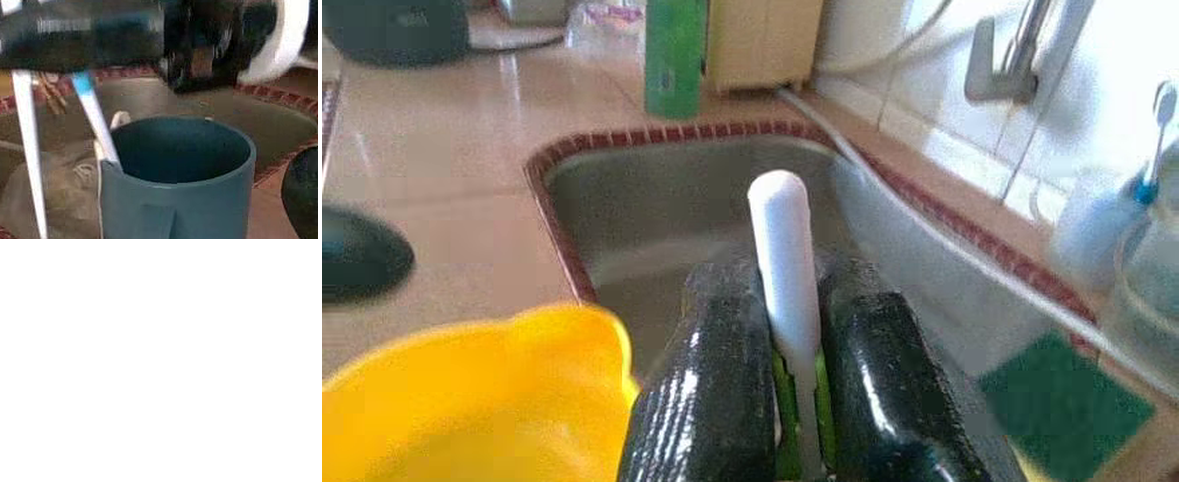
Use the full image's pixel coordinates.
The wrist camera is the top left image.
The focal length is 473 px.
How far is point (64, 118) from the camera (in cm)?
63.5
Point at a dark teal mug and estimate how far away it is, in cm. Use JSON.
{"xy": [180, 216], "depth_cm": 21.2}
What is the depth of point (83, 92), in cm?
20.3
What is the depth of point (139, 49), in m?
0.178
